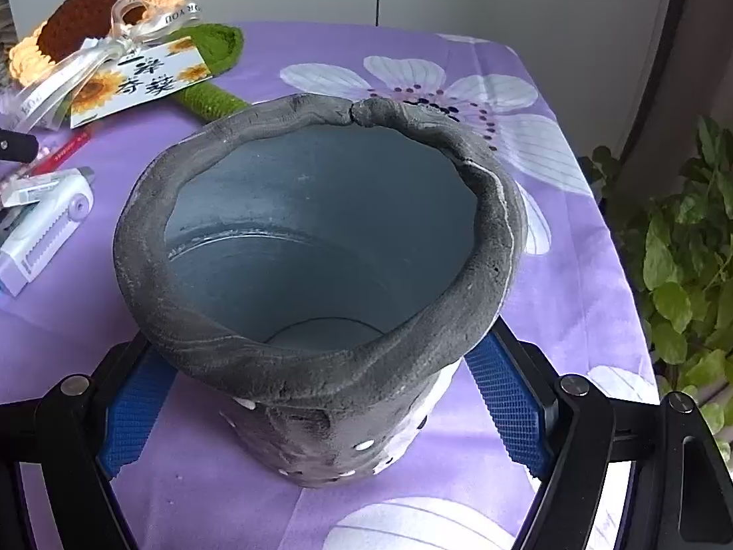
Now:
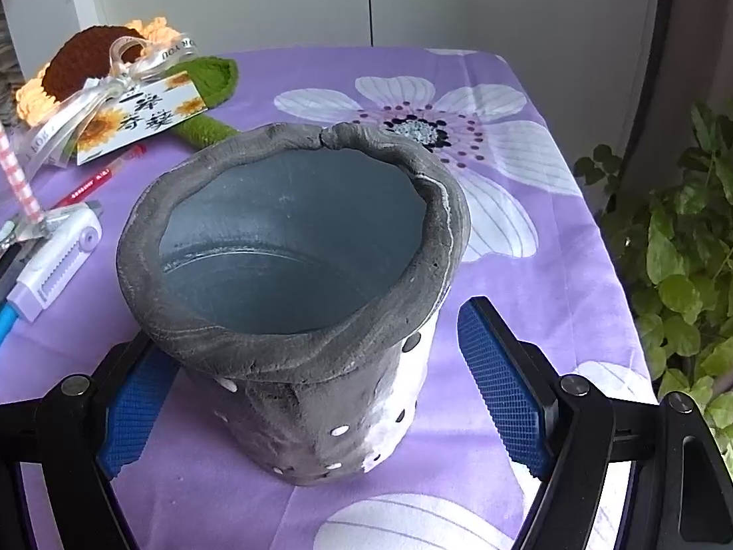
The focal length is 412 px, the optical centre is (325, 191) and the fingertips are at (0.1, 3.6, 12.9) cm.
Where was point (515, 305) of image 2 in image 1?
[530, 305]
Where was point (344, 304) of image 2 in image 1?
[366, 299]
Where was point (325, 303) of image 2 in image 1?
[342, 295]
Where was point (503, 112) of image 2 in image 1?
[515, 104]
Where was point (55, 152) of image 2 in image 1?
[48, 115]
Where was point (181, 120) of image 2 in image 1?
[183, 86]
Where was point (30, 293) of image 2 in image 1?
[13, 264]
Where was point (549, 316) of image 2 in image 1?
[563, 319]
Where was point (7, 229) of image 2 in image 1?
out of view
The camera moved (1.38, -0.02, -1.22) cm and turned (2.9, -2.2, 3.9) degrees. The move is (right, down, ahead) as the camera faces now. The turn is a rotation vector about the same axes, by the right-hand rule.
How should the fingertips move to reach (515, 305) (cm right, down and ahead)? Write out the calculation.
In image 1: (530, 305)
Lens distortion: too large to triangulate
Depth ~ 16.8 cm
Right of the camera ~ 8.7 cm
Down from the camera ~ 5.2 cm
From the fingertips = (right, down, depth) - fingertips = (8.7, 5.2, 16.8) - (0.1, 3.6, 12.9) = (8.6, 1.6, 3.9) cm
Is that point where the fingertips would close? no
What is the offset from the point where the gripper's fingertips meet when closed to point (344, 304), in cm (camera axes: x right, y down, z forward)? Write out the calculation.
In image 1: (366, 299)
Lens distortion: small
Corrected for the turn = (366, 299) rotated by (-2.9, 2.2, -3.9) degrees = (391, 319)
Shift in x = 391 - 344 = 47 px
Pixels from centre = 391 - 325 = 66 px
Depth = (focal length * move right - pixels from centre * move ahead) / shift = (412 * 1.38 - 66 * (-1.22)) / 47 = (568.56 - (-80.52)) / 47 = 649.08 / 47 = 13.8 cm
Right of the camera = (x - centre x) * depth / focal length = (344 - 325) * 13.8 / 412 = 0.6 cm
Down from the camera = (y - centre y) * depth / focal length = (304 - 191) * 13.8 / 412 = 3.8 cm
From the fingertips = (right, down, depth) - fingertips = (0.6, 3.8, 13.8) - (0.1, 3.6, 12.9) = (0.5, 0.2, 0.9) cm
Is that point where the fingertips would close? maybe
